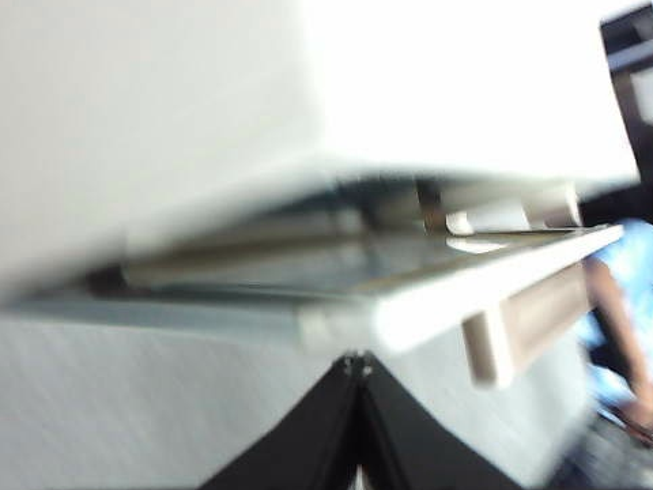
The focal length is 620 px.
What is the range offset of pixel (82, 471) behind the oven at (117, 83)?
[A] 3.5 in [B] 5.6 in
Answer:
[B] 5.6 in
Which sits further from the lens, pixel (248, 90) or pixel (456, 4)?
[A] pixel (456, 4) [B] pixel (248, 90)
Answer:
[A] pixel (456, 4)
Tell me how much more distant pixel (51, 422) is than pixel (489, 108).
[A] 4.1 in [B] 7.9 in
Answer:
[A] 4.1 in
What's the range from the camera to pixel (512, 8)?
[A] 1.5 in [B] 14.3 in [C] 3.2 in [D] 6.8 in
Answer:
[D] 6.8 in
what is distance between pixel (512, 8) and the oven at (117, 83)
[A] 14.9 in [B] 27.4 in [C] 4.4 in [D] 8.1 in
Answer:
[C] 4.4 in
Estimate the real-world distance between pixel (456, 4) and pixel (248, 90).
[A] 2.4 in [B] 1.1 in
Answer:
[A] 2.4 in
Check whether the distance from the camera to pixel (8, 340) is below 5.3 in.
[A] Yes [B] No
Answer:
[B] No
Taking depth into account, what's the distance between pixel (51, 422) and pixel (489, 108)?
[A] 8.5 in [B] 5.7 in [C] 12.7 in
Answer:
[A] 8.5 in
